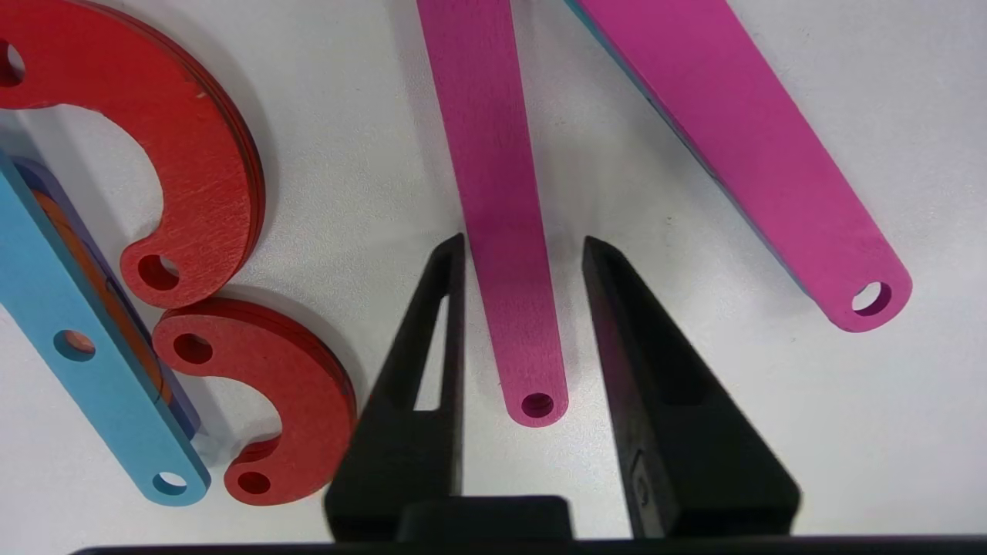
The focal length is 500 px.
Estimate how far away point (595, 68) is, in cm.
11.0
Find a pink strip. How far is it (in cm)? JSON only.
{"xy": [467, 25], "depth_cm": 10.1}
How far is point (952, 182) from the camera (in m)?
0.12
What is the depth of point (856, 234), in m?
0.12
